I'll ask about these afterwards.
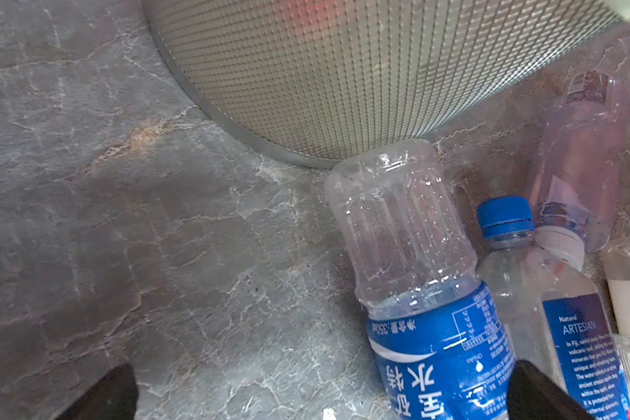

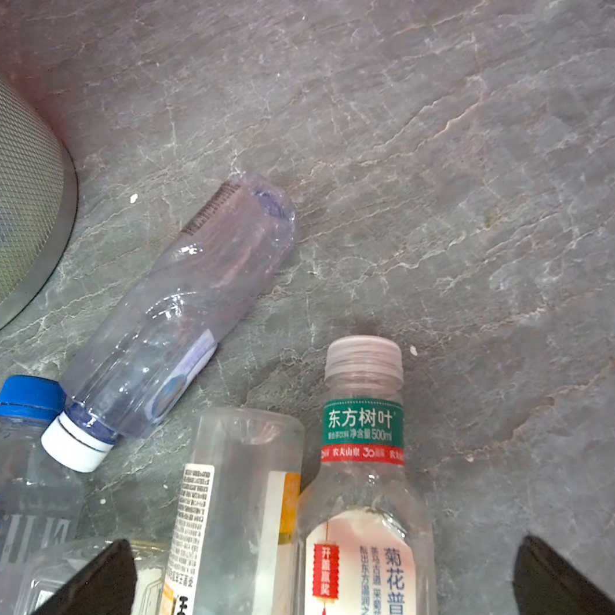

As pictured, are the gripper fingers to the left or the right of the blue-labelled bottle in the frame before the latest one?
left
